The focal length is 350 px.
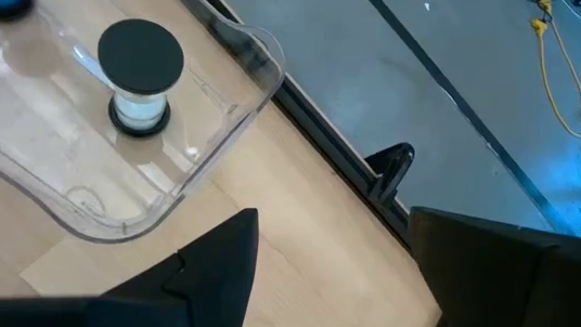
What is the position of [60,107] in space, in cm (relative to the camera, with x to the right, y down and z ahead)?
(-17.9, -4.4, 28.1)

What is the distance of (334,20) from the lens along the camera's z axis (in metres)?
1.539

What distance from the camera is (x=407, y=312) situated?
35.9 centimetres

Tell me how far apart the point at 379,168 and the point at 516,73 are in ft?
6.793

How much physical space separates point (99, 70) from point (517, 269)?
32.5cm

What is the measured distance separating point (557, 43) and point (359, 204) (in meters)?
2.640

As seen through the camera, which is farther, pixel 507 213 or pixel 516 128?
pixel 516 128

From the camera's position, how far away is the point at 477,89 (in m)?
1.806

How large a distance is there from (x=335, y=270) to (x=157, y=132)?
0.206 meters

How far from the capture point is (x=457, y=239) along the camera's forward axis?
7.8 cm

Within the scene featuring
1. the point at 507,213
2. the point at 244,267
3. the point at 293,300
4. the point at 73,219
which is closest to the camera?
the point at 244,267

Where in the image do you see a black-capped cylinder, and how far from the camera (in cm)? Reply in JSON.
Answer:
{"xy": [141, 74], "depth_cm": 20.9}

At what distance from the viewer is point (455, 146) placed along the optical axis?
1.649m

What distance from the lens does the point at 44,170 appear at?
0.268 m

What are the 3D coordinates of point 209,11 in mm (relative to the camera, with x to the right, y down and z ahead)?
(-77, -146, 341)

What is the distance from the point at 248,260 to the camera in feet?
0.304

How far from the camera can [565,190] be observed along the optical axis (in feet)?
6.302

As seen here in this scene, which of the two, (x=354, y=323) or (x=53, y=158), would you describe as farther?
(x=354, y=323)
